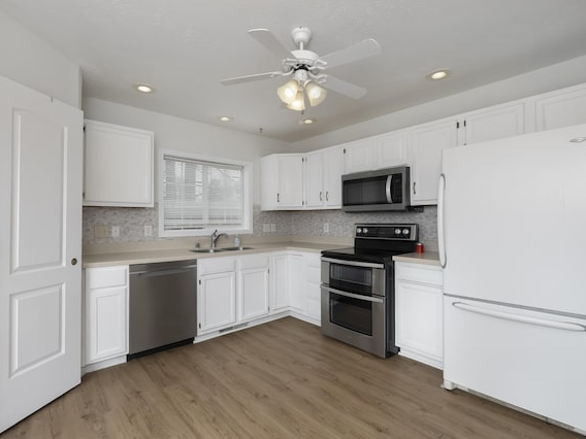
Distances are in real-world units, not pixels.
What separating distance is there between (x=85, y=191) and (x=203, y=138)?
1599mm

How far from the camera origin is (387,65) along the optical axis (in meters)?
2.44

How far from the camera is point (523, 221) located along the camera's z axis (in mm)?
1942

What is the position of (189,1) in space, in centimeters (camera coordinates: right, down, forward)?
(-59, -123, 168)

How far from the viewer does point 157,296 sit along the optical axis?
2770 mm

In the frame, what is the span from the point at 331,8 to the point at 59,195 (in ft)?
7.18

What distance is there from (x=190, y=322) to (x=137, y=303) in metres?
0.56

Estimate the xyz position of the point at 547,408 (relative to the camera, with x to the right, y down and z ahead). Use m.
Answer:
(1.54, 1.15, 1.86)

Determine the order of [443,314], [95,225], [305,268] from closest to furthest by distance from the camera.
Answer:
[443,314], [95,225], [305,268]

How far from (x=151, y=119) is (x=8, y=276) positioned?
7.18 ft

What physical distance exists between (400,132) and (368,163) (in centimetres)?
47

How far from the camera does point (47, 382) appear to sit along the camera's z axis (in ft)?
6.63

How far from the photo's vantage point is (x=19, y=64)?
1.89 metres

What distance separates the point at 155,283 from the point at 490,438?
8.85 ft

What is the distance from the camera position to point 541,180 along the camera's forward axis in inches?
74.3

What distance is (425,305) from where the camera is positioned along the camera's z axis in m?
2.62

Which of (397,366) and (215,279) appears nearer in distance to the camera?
(397,366)

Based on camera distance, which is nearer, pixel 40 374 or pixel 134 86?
pixel 40 374

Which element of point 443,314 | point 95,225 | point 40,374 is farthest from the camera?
point 95,225

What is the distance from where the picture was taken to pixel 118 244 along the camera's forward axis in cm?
309

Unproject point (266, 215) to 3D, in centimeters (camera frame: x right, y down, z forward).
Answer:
(-40, -6, 451)

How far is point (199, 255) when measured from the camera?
3090 mm

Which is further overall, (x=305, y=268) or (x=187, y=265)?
(x=305, y=268)
